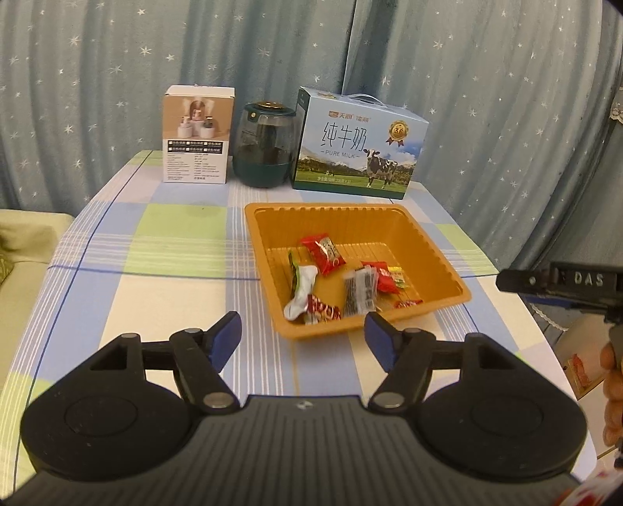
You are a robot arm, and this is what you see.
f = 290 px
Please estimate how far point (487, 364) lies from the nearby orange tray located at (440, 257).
34.8cm

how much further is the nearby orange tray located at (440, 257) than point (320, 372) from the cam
10.0cm

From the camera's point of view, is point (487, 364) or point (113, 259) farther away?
point (113, 259)

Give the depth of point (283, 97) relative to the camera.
67.9cm

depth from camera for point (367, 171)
60.9cm

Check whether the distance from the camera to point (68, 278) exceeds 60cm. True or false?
false

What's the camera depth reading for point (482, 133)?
76.8cm

